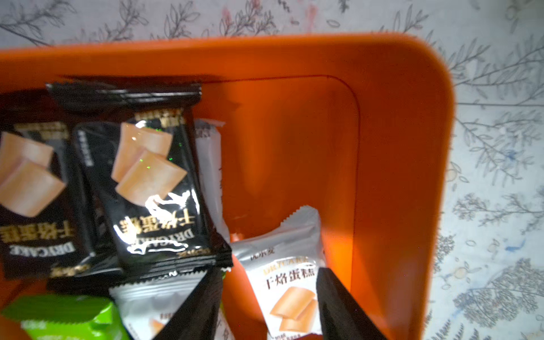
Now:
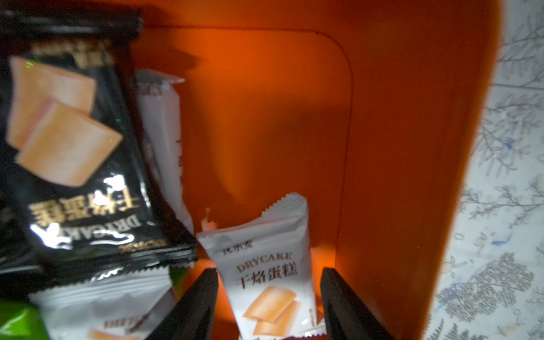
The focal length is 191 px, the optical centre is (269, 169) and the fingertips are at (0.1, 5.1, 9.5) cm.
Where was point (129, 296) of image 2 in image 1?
[177, 294]
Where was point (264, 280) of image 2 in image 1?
[286, 281]
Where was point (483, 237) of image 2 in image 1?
[495, 243]
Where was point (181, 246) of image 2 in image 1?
[220, 254]
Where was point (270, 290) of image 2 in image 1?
[292, 290]
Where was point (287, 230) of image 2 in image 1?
[303, 237]
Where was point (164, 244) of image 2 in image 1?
[209, 251]
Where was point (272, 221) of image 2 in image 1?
[289, 230]
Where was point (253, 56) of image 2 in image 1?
[278, 98]
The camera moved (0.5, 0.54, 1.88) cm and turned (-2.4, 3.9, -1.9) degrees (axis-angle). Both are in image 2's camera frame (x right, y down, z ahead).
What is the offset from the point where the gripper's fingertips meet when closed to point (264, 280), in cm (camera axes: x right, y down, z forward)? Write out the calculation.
Same point in image 1: (286, 281)
Lens distortion: small
With the camera's turn undone = (286, 281) rotated by (2.4, -3.9, 1.9) degrees = (269, 270)
Parallax in y = 270 - 280 = -10 px
Pixels from centre = 270 - 169 = 101 px
Depth = (focal length · move down - pixels from centre · move ahead) / parallax = (191 · 0.54 - 101 · 1.88) / (-10) = (103.14 - 189.88) / (-10) = -86.74 / (-10) = 8.7 cm
Right of the camera ≈ -0.2 cm
Down from the camera ≈ 4.7 cm
From the fingertips = (right, down, depth) - fingertips = (-0.2, 4.7, 8.7) - (0.1, 5.1, 9.5) = (-0.3, -0.4, -0.8) cm
Between the fingers? yes
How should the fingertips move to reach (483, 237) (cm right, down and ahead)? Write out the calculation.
Same point in image 1: (495, 243)
Lens distortion: small
With the camera's turn undone = (495, 243) rotated by (2.4, -3.9, 1.9) degrees = (461, 236)
Parallax in x = 461 - 483 = -22 px
Pixels from centre = 461 - 269 = 192 px
Depth = (focal length · move right - pixels from centre · move ahead) / parallax = (191 · 0.5 - 192 · 1.88) / (-22) = (95.5 - 360.96) / (-22) = -265.46 / (-22) = 12.1 cm
Right of the camera ≈ 13.6 cm
Down from the camera ≈ 4.0 cm
From the fingertips = (right, down, depth) - fingertips = (13.6, 4.0, 12.1) - (0.1, 5.1, 9.5) = (13.5, -1.1, 2.6) cm
Between the fingers? no
